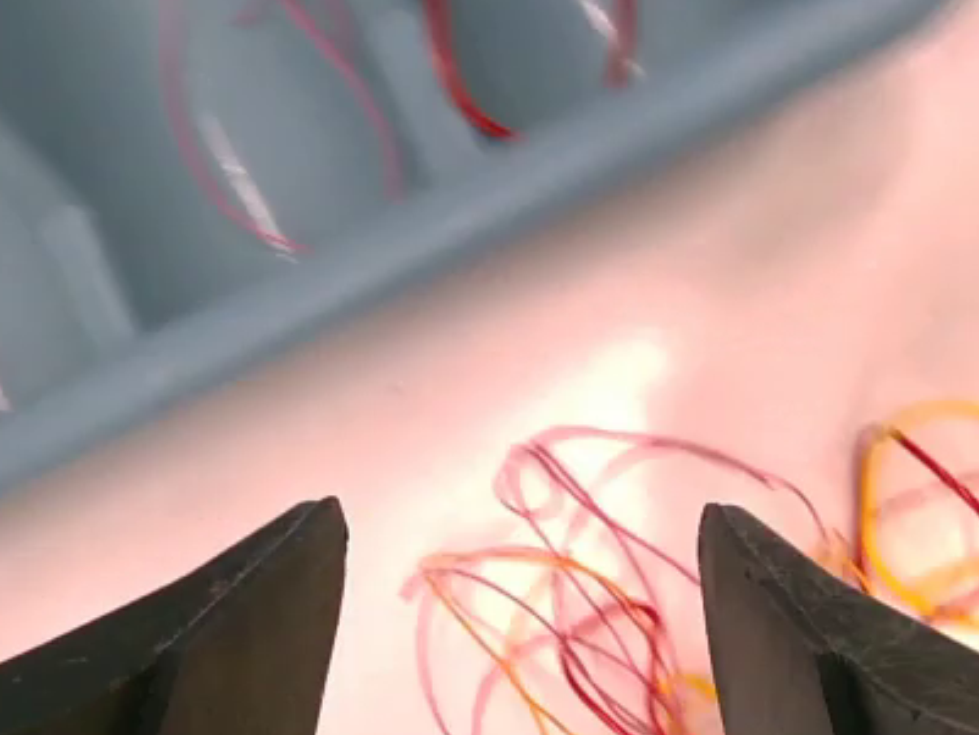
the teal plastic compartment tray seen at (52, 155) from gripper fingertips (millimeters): 241
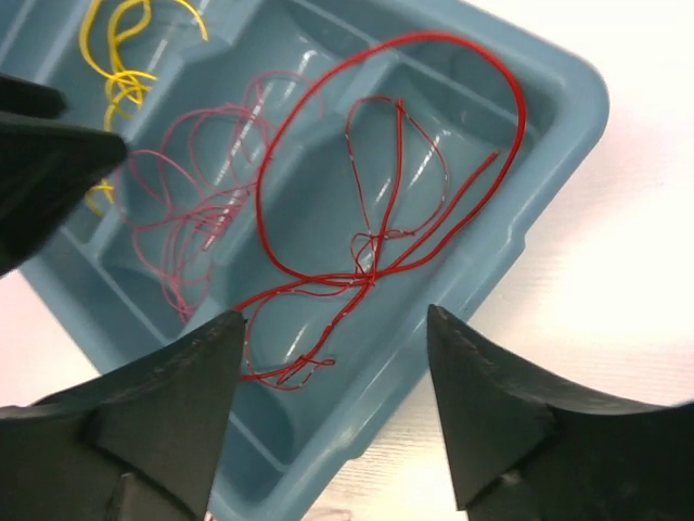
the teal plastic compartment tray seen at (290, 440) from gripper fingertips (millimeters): 160
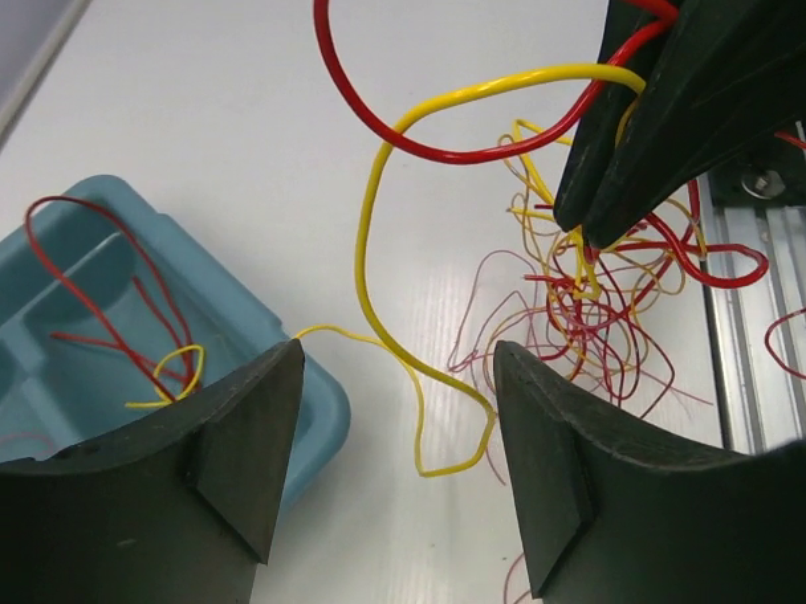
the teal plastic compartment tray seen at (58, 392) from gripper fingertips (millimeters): 310
